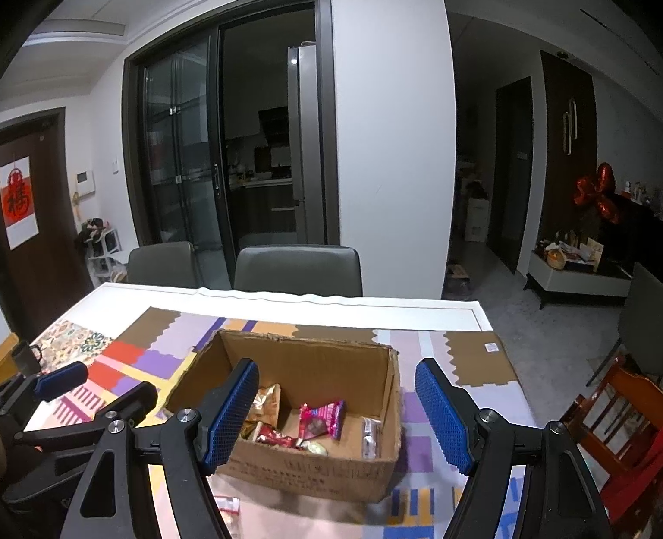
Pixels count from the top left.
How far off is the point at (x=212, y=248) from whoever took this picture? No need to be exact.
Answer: That's 174 centimeters.
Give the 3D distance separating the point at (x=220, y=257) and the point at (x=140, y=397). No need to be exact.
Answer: It's about 179 centimeters.
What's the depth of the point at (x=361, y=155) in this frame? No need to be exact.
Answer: 122 centimeters from the camera.
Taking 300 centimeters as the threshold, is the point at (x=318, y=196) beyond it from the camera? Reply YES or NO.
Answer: NO
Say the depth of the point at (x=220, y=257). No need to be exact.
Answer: Roughly 176 centimeters from the viewpoint.
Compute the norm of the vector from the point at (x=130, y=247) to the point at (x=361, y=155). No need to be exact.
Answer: Best guess: 188 centimeters.
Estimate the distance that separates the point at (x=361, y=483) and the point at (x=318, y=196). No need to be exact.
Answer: About 141 centimeters, straight-line.
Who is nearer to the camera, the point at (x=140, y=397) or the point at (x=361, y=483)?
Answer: The point at (x=140, y=397) is closer to the camera.
